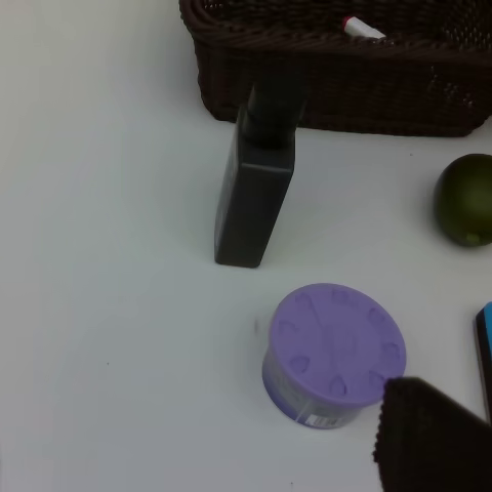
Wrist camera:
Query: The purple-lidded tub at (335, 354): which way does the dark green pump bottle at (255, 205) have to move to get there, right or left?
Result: right
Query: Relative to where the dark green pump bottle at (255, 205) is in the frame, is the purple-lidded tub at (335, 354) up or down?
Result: down
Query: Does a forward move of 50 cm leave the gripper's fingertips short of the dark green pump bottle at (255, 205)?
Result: No
